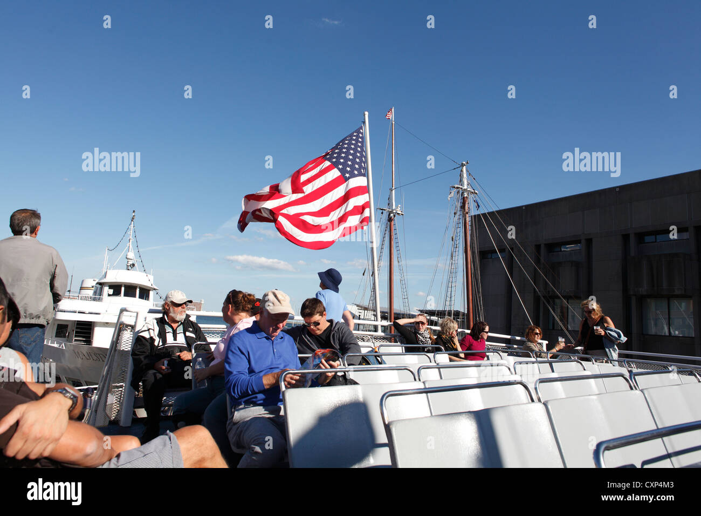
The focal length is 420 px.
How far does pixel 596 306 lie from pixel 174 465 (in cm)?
761

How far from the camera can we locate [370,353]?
4.74m

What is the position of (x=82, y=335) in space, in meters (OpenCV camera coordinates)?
(-10.17, 2.95, 16.09)

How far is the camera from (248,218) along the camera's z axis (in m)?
8.61

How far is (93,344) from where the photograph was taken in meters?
15.6

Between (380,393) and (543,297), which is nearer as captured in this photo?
(380,393)

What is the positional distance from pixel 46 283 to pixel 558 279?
1188 inches

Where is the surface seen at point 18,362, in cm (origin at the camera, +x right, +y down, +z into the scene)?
(-143, 45, 183)

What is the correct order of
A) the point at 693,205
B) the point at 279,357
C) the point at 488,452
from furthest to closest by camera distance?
1. the point at 693,205
2. the point at 279,357
3. the point at 488,452

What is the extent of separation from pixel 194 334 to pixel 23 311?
1.82 m

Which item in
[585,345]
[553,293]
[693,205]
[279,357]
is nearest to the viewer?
[279,357]

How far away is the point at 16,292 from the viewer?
3768mm

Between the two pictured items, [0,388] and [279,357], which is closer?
[0,388]

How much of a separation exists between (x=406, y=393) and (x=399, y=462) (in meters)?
0.74

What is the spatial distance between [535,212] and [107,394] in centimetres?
3105

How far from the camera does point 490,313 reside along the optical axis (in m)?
32.5

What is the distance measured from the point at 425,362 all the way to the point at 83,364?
13.9 metres

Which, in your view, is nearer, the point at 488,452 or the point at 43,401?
the point at 43,401

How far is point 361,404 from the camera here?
9.00 feet

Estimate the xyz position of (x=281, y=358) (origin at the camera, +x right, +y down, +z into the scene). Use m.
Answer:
(-0.56, 0.82, 3.46)

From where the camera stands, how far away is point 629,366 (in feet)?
22.6

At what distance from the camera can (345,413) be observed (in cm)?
264

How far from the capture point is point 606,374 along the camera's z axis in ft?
11.7
